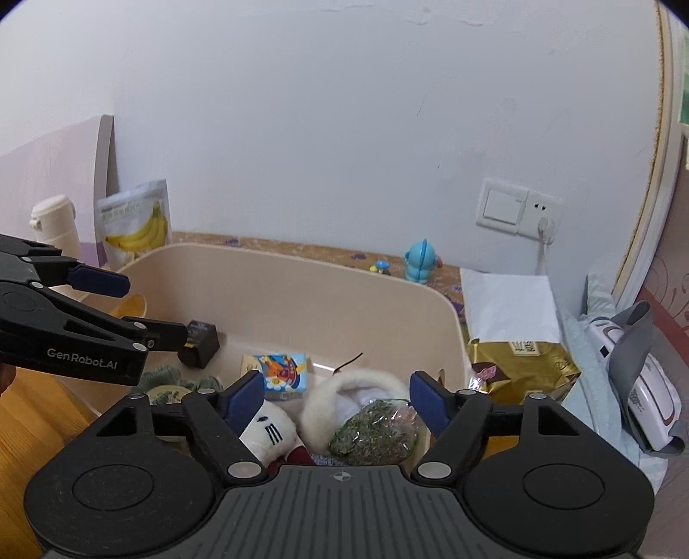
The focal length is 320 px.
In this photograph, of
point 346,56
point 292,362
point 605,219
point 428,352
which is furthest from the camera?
point 605,219

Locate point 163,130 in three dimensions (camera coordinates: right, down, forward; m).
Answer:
(-0.363, -0.350, 0.509)

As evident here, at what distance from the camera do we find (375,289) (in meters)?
0.277

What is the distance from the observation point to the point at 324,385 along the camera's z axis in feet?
0.834

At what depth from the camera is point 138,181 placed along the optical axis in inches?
22.66

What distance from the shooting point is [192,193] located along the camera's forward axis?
581mm

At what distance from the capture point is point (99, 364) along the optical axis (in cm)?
10.9

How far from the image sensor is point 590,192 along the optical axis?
459mm

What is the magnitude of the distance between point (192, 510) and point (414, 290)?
0.800ft

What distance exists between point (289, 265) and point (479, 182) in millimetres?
399

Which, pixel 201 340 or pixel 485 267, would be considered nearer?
pixel 201 340

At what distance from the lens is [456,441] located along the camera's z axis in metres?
0.067

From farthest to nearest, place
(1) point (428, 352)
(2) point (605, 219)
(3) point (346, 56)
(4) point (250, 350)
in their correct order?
(2) point (605, 219) → (3) point (346, 56) → (4) point (250, 350) → (1) point (428, 352)

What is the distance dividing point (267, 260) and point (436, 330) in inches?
6.43

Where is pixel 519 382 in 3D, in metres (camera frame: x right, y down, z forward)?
(0.159, 0.072, 0.252)

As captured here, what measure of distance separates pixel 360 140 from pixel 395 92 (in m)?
0.107

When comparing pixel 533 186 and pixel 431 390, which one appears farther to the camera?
pixel 533 186

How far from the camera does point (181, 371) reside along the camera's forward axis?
0.306 meters

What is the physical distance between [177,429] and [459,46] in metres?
0.591

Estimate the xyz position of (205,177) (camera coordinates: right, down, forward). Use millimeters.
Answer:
(-271, -246, 560)

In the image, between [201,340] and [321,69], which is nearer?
[201,340]

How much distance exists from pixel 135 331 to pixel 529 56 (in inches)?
25.21

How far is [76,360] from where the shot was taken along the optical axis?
100 mm
